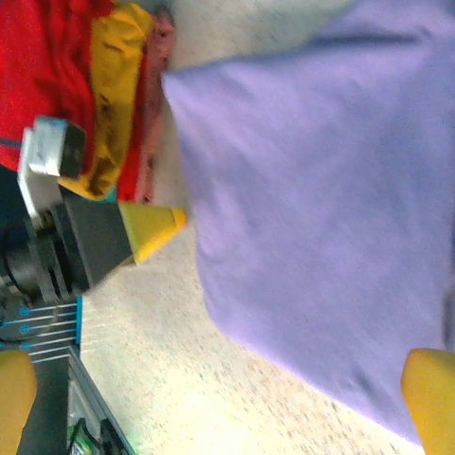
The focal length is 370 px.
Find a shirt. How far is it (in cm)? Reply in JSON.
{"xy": [323, 190], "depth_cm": 20.4}
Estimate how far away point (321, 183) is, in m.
0.204
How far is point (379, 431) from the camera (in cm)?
20.8
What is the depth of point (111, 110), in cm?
37.0
